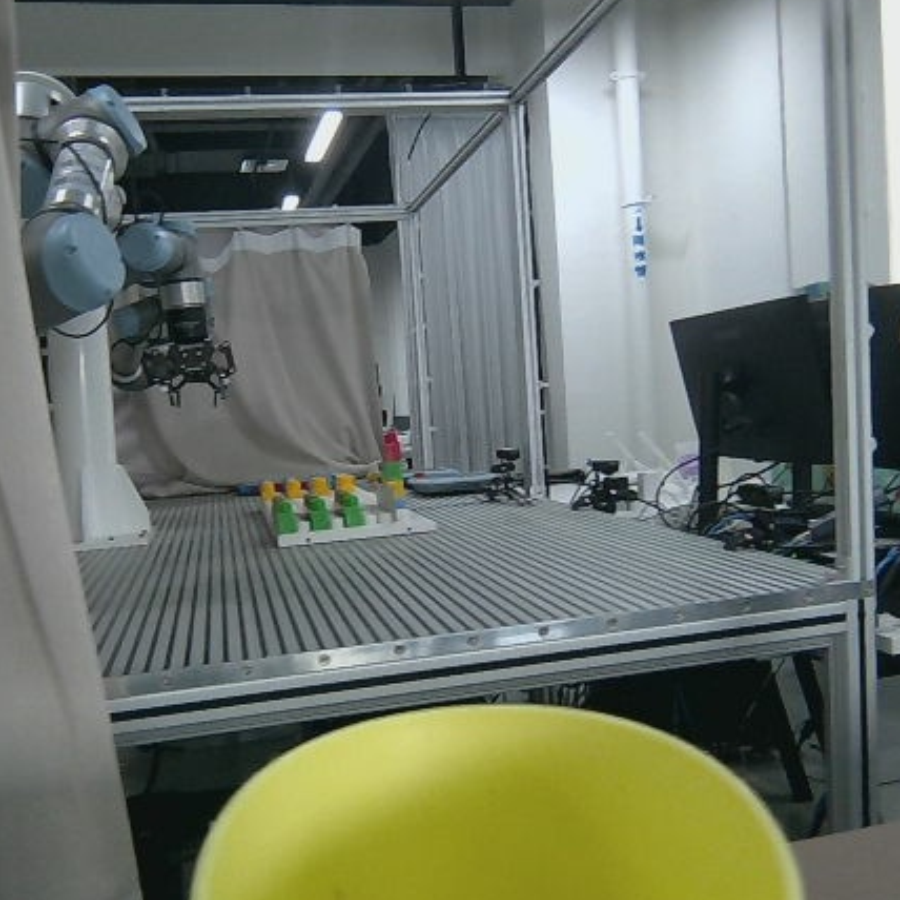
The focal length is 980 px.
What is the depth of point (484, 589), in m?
1.23
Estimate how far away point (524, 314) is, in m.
2.18
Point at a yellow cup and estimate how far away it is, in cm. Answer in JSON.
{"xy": [480, 840], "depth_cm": 15.9}
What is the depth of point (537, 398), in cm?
219.0
